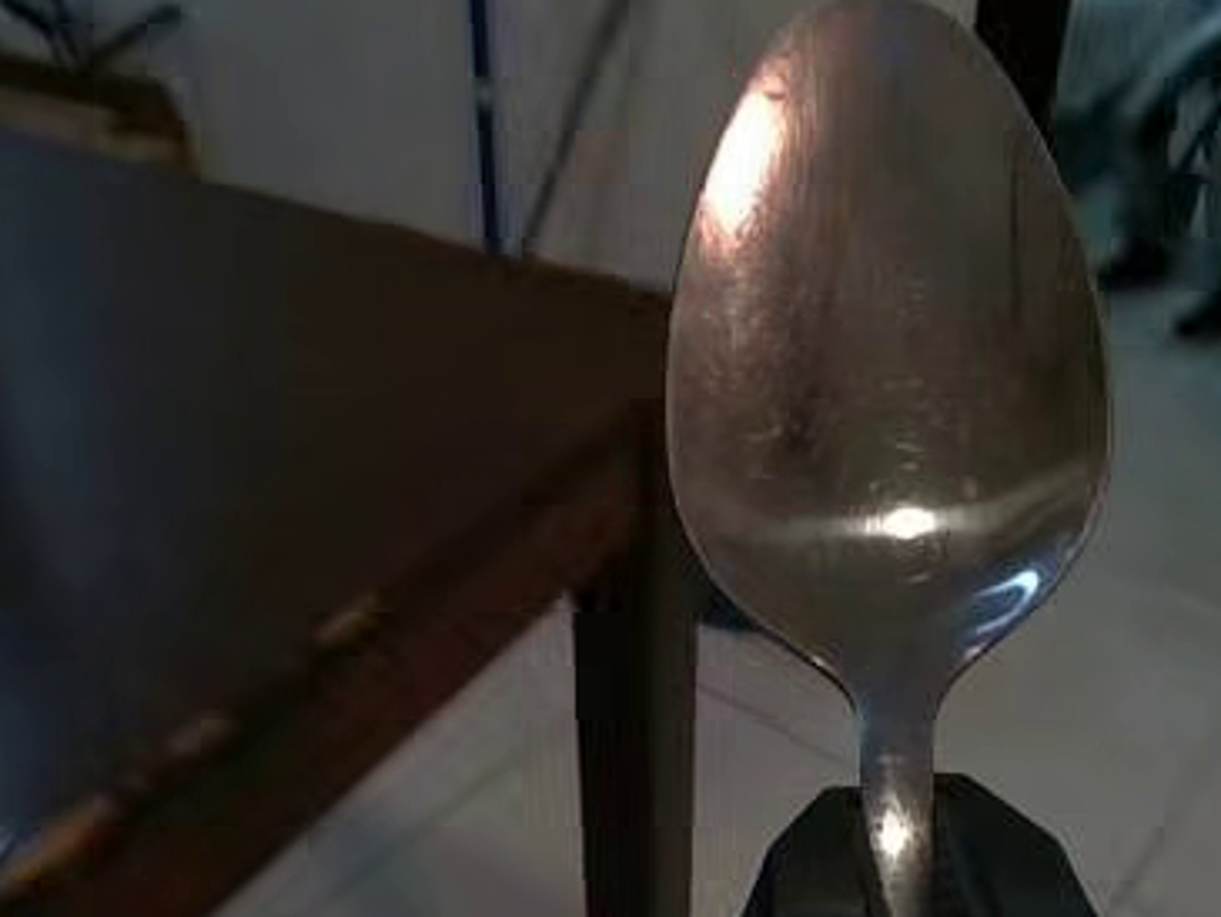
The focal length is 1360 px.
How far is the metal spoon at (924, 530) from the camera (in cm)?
12.4
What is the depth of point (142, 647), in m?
0.292
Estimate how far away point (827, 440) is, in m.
0.121
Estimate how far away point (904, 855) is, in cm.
9.5
